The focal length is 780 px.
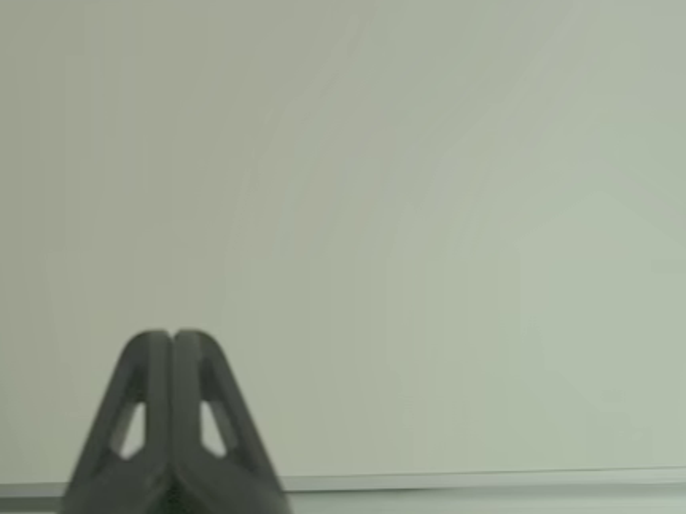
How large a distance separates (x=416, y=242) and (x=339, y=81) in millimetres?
172

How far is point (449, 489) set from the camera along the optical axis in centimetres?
91.2

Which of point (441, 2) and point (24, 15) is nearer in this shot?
point (24, 15)

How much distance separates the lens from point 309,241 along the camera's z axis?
0.722m

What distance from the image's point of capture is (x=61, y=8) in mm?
573

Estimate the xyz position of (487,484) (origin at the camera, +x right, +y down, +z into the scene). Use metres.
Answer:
(0.162, 0.259, 0.916)

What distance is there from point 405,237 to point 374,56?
17.3cm

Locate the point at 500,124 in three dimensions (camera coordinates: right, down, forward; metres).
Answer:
(0.127, -0.108, 0.688)

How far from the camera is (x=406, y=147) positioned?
684 millimetres

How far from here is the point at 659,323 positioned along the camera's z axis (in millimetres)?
829

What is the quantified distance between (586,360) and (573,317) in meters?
0.061

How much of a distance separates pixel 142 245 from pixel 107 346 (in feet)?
0.407

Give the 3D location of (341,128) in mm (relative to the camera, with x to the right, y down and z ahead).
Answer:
(-2, -107, 667)

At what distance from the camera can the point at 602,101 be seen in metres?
0.689

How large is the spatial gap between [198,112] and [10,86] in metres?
0.153

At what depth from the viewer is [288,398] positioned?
82.3 cm

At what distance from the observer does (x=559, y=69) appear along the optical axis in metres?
0.668

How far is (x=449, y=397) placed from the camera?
0.851 metres

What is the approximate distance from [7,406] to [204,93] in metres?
0.404

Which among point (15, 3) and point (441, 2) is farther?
point (441, 2)
